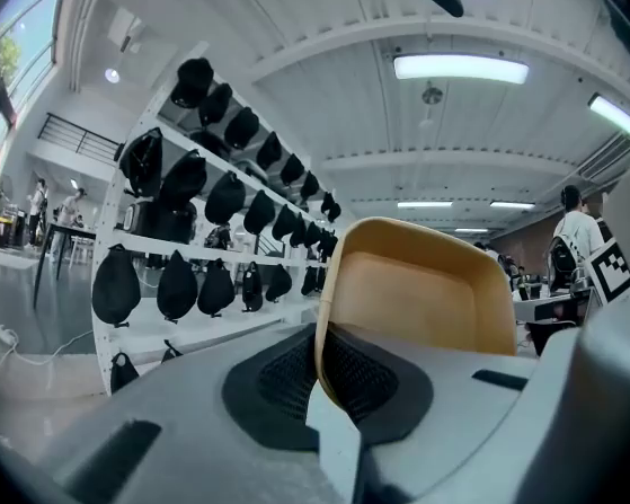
The spot at pixel x=438, y=279 and the spot at pixel x=429, y=99: how much farther off is the second one (feet)? Round it. Say it as you would aloud.
Three feet
which is nearer, the spot at pixel x=457, y=164 or the spot at pixel x=257, y=94
The spot at pixel x=257, y=94
need distance the spot at pixel x=438, y=274 to the spot at pixel x=429, y=99
(Unit: feet) Round it. Say it as you would aloud.
Six feet
Tell me how far into the scene the spot at pixel x=449, y=115 sits, measured from the camera. (Unit: feet) Round it. Say it as you would aloud.
Four feet
The spot at pixel x=390, y=209 is how far from the camera (feet)? Round it. Say it as you would aloud.
Fifteen feet
Would you say the spot at pixel x=438, y=274 lies more than 0.2 feet from where the camera is? (Y/N)
Y
